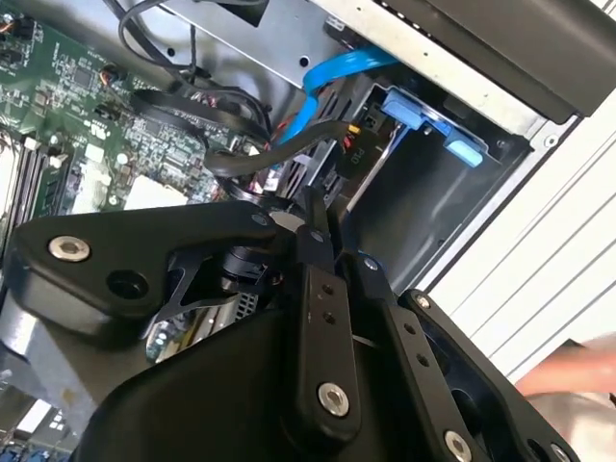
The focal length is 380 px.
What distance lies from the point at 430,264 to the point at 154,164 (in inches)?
9.33

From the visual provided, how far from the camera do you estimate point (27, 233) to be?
0.069m

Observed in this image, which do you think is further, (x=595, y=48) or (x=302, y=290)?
(x=595, y=48)

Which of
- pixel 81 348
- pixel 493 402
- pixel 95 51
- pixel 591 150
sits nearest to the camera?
pixel 81 348

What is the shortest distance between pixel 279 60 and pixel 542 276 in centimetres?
32.4

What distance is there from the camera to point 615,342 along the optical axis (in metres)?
0.513

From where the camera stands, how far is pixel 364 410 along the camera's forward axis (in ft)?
0.246

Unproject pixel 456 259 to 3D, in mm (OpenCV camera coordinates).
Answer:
(70, 14, 178)

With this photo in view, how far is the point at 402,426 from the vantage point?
7.3 centimetres

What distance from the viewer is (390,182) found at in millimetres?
275

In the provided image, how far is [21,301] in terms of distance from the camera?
6.5cm

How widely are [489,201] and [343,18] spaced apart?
0.096 metres

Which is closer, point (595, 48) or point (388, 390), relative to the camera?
point (388, 390)

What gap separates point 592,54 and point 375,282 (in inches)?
4.48

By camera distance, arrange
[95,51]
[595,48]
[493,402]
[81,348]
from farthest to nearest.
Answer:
[95,51] → [595,48] → [493,402] → [81,348]

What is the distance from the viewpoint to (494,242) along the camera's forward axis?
1.154 feet

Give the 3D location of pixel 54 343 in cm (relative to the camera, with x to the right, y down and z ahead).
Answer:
(-4.3, 1.9, 6.4)

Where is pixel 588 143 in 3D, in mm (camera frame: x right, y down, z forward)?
(229, -69, 306)

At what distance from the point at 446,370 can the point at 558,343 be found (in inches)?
15.69

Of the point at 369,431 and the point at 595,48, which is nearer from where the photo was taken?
the point at 369,431

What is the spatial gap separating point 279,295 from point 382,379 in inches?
1.39

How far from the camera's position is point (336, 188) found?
0.588ft

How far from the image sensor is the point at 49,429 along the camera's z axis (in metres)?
0.325
